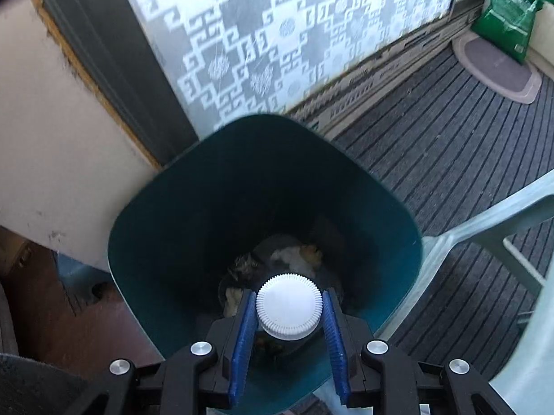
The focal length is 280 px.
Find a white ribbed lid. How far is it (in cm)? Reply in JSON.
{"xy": [288, 303], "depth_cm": 11.9}
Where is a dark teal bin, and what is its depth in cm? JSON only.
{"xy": [182, 236], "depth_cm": 31.4}
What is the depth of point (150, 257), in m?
0.268
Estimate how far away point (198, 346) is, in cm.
7.8
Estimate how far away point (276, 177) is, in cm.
33.7
